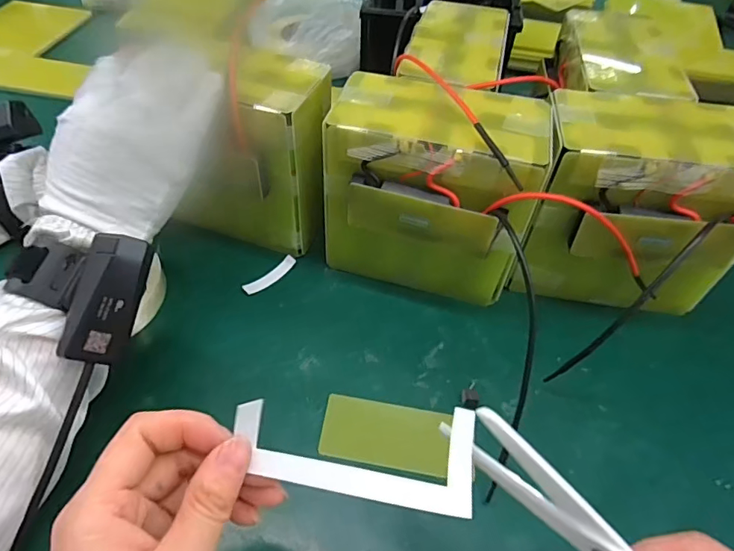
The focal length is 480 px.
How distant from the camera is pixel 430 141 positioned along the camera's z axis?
0.944 ft

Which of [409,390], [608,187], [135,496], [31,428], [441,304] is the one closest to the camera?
[135,496]

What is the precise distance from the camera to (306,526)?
287 mm

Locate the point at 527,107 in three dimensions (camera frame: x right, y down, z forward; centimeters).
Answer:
(10.5, -11.3, 31.5)

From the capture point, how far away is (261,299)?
38.3 cm

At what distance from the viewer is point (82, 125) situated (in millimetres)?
280

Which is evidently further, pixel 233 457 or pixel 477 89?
pixel 477 89

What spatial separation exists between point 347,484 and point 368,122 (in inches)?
8.02

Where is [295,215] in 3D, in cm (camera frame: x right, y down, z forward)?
(-5.7, -4.9, 37.7)

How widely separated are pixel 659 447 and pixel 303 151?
12.09 inches

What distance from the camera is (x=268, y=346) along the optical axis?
0.36 meters

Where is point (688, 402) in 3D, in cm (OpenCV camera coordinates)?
(22.1, 8.6, 35.2)

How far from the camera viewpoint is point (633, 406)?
0.35m

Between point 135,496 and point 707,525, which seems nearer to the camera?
point 135,496

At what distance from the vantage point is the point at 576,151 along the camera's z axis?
0.950 ft

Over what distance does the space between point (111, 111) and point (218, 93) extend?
2.59 inches

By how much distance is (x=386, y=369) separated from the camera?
353mm

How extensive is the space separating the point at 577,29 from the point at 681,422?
0.992 feet

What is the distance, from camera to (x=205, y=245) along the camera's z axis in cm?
41.2

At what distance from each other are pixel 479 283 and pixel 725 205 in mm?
162

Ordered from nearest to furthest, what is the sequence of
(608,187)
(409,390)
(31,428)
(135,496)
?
(135,496) < (31,428) < (608,187) < (409,390)

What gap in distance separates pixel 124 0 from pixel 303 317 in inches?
24.81

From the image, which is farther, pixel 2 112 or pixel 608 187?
pixel 2 112
